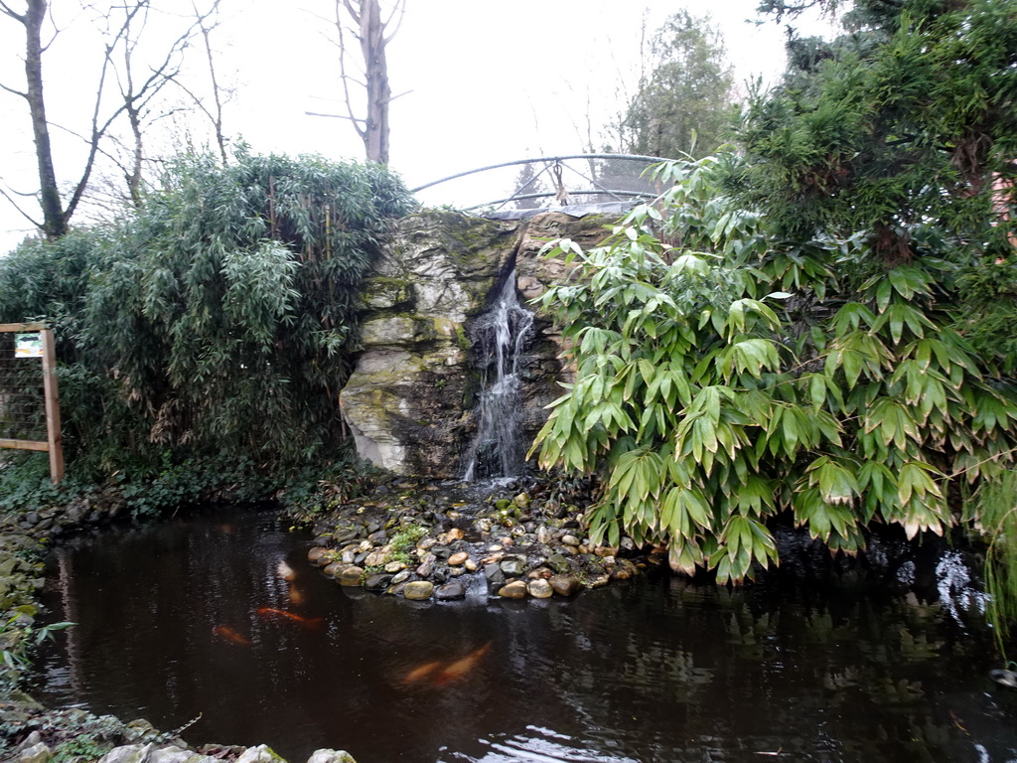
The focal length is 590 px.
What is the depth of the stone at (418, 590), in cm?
452.3
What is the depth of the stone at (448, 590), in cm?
449.2
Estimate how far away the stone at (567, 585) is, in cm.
444.1
